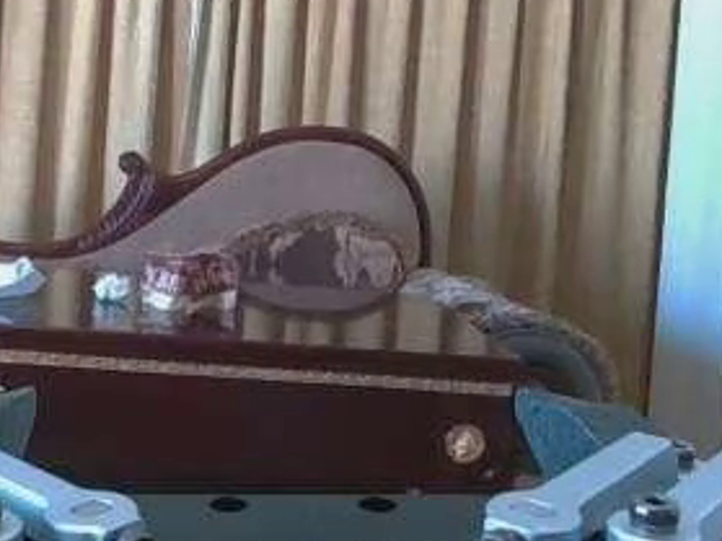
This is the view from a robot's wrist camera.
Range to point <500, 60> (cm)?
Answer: Roughly 335 centimetres.
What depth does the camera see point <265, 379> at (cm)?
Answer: Roughly 111 centimetres.
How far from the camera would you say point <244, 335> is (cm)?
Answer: Roughly 114 centimetres.
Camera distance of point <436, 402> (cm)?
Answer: Roughly 115 centimetres.
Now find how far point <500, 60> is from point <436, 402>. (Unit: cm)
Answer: Roughly 238 centimetres.
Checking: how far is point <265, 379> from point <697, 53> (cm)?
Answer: Roughly 217 centimetres.
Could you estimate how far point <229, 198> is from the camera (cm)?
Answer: Roughly 266 centimetres.
